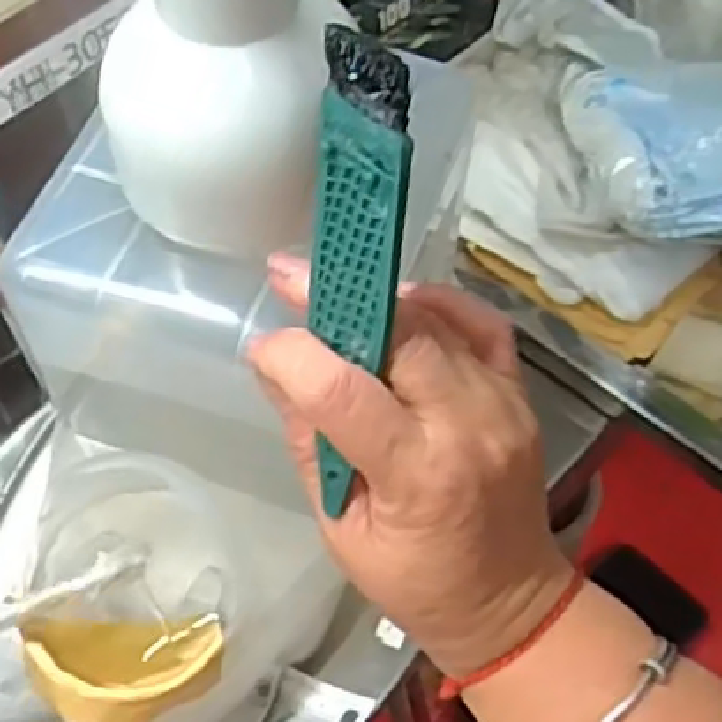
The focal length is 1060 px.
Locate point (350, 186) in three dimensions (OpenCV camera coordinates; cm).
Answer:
(-0.3, -4.9, 29.8)

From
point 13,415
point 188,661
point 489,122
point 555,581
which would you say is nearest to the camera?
point 555,581

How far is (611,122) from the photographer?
0.526 metres

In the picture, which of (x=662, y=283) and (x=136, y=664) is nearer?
(x=136, y=664)

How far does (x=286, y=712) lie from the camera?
434mm

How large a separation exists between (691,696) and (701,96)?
0.324 m

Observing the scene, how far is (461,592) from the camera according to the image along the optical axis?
31.5 centimetres

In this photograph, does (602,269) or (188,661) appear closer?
(188,661)

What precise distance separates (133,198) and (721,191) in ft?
0.925

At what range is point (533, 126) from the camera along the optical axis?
57.0cm

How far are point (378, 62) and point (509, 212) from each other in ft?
0.938

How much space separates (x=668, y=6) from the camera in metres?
0.604

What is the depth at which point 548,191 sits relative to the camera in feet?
1.792

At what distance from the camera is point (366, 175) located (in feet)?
0.967

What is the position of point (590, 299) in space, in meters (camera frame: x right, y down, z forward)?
(0.118, -0.032, 0.545)

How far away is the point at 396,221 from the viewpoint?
29.5cm

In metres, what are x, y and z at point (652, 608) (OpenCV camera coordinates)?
(0.182, 0.154, 0.662)

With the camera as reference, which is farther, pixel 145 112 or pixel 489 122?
pixel 489 122

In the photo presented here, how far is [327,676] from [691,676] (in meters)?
0.176

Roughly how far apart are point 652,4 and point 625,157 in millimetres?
151

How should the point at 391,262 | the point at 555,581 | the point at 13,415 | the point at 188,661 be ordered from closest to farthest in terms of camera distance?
the point at 391,262
the point at 555,581
the point at 188,661
the point at 13,415

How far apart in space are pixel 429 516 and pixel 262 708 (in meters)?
0.175

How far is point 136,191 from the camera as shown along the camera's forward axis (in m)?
0.362
